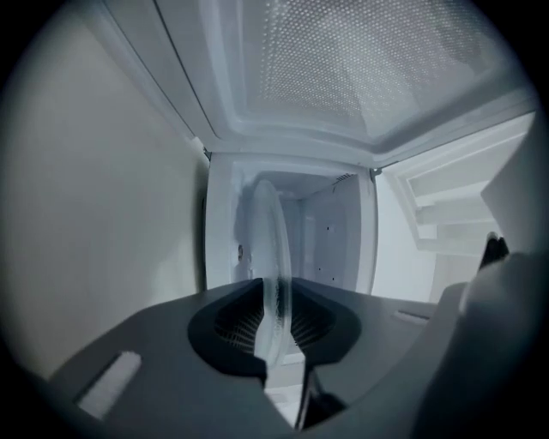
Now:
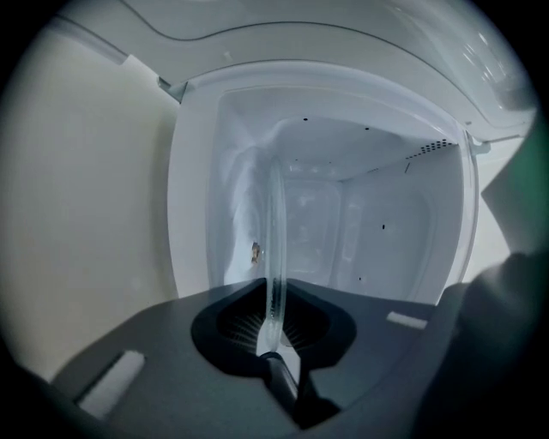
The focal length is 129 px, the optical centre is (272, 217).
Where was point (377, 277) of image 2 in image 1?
[329, 263]
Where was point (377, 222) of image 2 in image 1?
[323, 226]
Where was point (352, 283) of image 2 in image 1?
[315, 273]
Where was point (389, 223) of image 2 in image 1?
[330, 226]
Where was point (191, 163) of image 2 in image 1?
[221, 196]
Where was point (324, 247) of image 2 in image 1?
[291, 251]
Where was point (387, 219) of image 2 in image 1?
[329, 223]
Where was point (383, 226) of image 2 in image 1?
[328, 228]
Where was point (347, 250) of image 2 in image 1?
[308, 251]
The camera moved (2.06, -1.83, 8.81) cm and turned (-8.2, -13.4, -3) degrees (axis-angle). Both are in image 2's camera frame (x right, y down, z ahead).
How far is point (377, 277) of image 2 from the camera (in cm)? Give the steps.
In image 1: (329, 263)
Lens distortion: too large to triangulate
Depth: about 16.0 cm
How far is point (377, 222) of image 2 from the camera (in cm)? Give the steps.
In image 1: (323, 226)
Lens distortion: too large to triangulate
Depth: about 17.8 cm
